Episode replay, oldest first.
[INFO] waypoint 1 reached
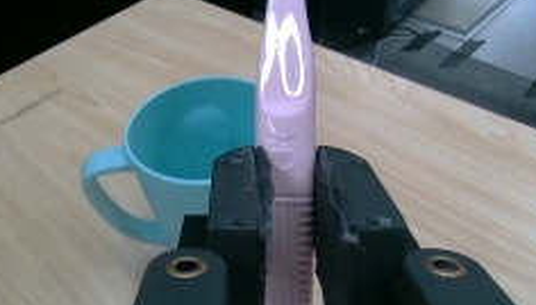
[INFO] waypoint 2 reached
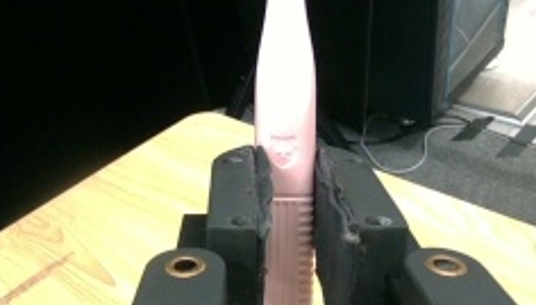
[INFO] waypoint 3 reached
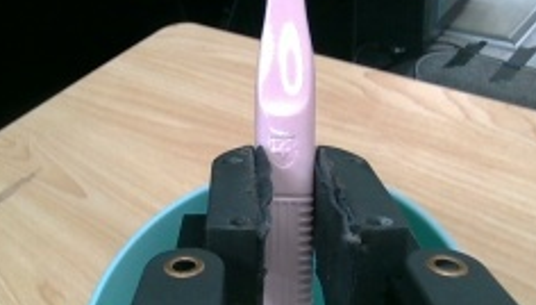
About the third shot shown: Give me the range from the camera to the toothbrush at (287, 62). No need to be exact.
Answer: 9 cm or so.
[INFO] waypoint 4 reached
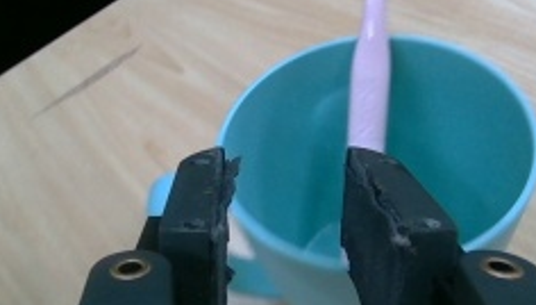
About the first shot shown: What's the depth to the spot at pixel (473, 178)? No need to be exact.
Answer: The spot at pixel (473, 178) sits about 36 cm away.
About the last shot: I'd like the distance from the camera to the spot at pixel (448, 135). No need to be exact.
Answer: It's roughly 17 cm from the lens.
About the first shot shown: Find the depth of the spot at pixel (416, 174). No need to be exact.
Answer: I'd estimate 37 cm.
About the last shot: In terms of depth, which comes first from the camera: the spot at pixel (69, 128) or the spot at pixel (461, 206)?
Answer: The spot at pixel (461, 206) is closer.
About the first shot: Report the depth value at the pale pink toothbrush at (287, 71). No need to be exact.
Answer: Maybe 9 cm.
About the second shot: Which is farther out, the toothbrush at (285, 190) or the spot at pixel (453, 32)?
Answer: The spot at pixel (453, 32), by depth.
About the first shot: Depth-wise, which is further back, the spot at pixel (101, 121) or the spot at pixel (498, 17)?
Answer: The spot at pixel (498, 17) is the more distant one.
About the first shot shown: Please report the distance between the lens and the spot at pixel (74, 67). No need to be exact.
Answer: That's 49 cm.
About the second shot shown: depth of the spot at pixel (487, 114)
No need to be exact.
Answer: That's 160 cm.
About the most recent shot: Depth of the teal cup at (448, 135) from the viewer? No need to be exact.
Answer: Around 17 cm.
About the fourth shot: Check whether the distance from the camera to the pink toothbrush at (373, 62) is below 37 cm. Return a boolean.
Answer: True
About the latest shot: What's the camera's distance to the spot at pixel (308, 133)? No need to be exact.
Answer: The depth is 18 cm.
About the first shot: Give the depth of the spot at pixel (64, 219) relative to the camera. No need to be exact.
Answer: Approximately 35 cm.
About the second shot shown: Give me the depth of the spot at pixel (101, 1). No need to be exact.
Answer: It's about 86 cm away.
